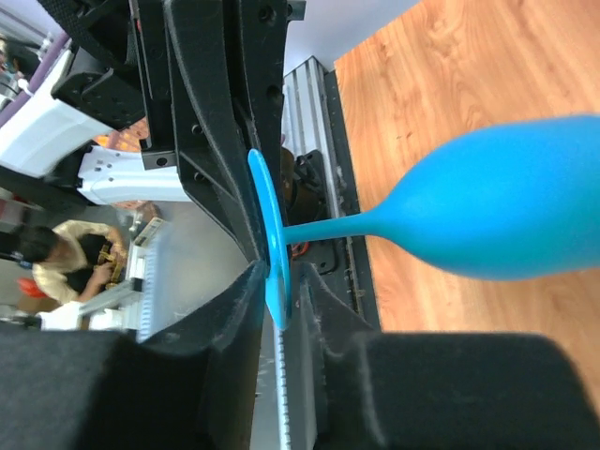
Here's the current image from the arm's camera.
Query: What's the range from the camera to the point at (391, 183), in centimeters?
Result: 47.2 cm
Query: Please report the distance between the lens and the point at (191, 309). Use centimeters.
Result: 65.7 cm
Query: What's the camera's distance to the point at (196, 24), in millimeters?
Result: 140 mm
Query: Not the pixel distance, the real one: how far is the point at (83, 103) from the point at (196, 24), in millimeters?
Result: 177 mm
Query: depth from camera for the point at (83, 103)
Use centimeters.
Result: 26.9 cm
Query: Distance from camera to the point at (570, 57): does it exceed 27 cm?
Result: Yes
